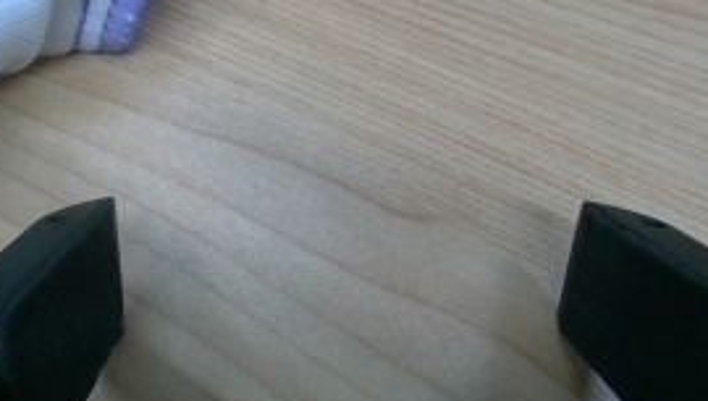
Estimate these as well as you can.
**Question:** Less than 9 in from the camera: is that where the spot at pixel (690, 221) is? Return JSON.
**Answer:** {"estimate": true}

**Question:** Give me the depth of the spot at pixel (77, 271). In inches, please. Return JSON.
**Answer:** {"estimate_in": 2.8}

**Question:** Kindly provide the distance between the spot at pixel (701, 69) and the spot at pixel (690, 221). In inches, please. Return JSON.
**Answer:** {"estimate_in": 1.6}

